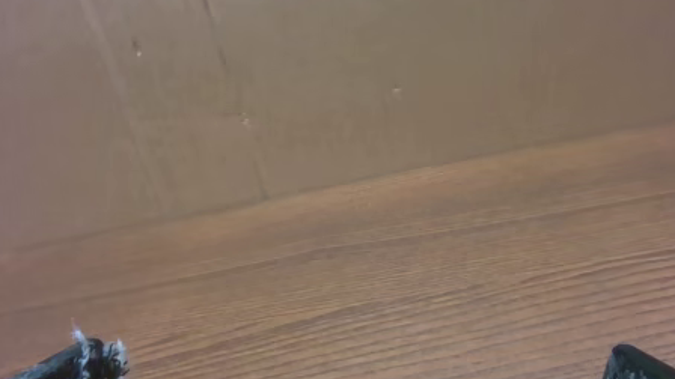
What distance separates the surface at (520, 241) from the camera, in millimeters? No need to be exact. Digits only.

439

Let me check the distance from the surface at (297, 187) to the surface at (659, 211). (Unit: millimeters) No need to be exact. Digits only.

419

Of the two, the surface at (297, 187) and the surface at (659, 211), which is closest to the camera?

surface at (659, 211)

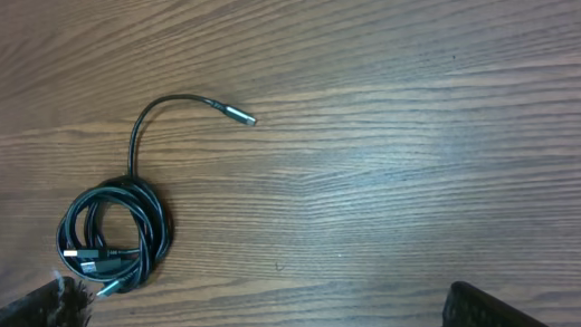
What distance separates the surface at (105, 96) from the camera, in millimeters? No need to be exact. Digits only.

391

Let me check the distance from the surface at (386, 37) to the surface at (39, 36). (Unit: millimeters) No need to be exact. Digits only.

415

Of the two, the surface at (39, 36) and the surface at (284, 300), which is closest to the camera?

surface at (284, 300)

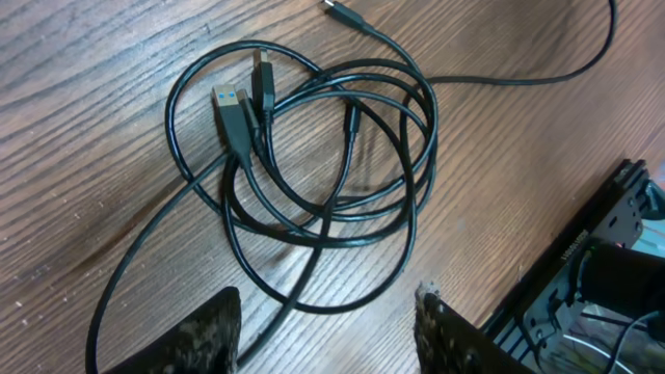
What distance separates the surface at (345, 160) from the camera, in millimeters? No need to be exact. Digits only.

244

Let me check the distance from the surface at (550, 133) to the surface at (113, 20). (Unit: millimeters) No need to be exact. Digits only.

376

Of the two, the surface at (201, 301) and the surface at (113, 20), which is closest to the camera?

surface at (113, 20)

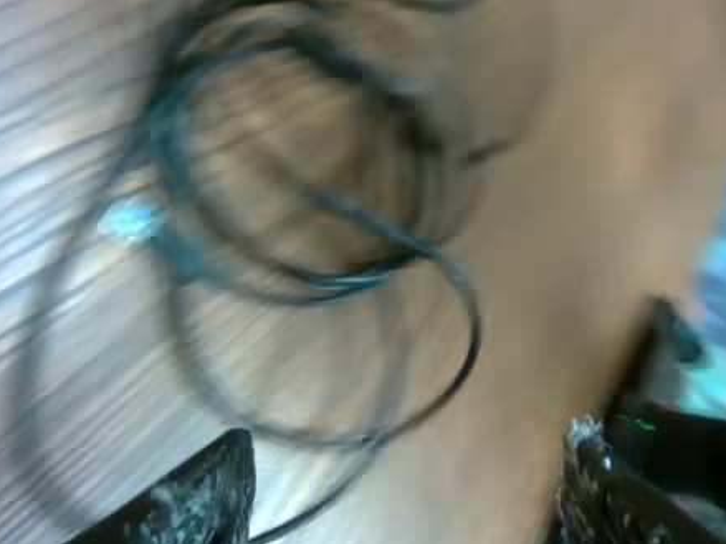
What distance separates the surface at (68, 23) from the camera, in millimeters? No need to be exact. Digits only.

195

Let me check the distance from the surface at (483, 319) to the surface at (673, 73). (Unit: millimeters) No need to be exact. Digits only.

409

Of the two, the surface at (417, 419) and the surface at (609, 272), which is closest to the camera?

surface at (417, 419)

